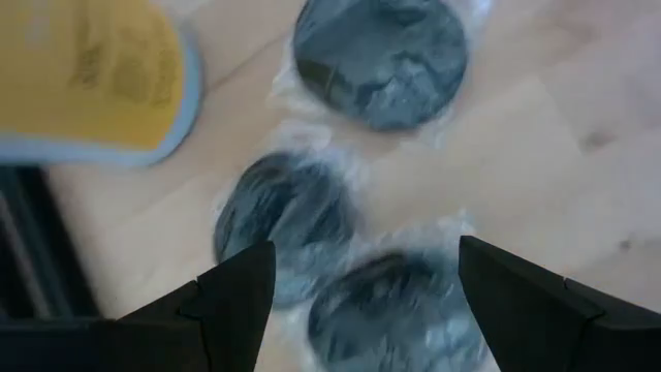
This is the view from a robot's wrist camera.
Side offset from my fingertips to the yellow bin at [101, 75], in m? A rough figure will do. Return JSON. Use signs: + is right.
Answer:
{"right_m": -0.11}
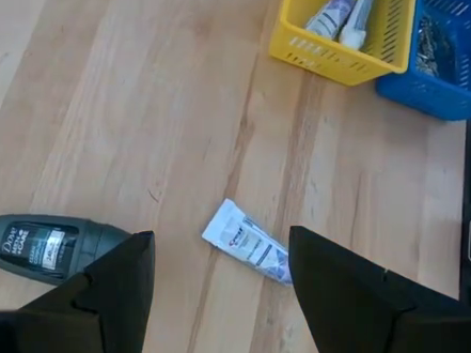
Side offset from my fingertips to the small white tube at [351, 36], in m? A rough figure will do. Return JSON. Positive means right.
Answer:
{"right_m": 0.14}
